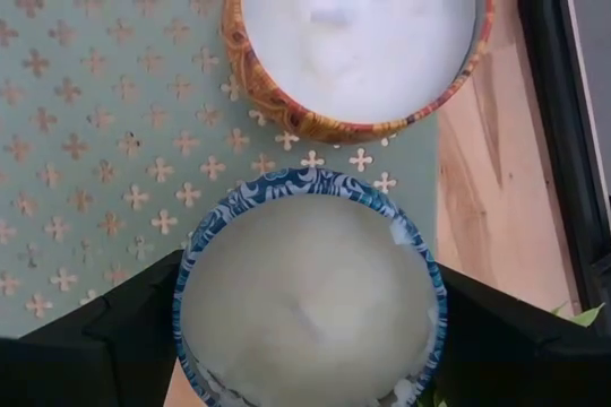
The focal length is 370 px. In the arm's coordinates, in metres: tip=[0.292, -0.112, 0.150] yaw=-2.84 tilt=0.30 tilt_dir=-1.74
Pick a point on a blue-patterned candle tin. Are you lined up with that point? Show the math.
Blue-patterned candle tin: at (316, 181)
Where the gripper would land: (298, 267)
Gap right in the image ≈ -0.004 m
Gap up in the image ≈ 0.026 m
Image right, in the arm's axes = (cos(yaw), sin(yaw)) = (cos(-2.84), sin(-2.84)) = (-0.955, -0.297)
Image up, in the arm's axes = (-sin(yaw), cos(yaw)) = (0.297, -0.955)
Move = gap right × image right + gap up × image up = -0.004 × (-0.955, -0.297) + 0.026 × (0.297, -0.955) = (0.012, -0.024) m
New position = tip + move = (0.292, -0.112) + (0.012, -0.024) = (0.304, -0.136) m
Distance to move = √(0.012² + (-0.024)²) = 0.027 m
Lined up (within 0.02 m)? 0.027 ≥ 0.02, so no
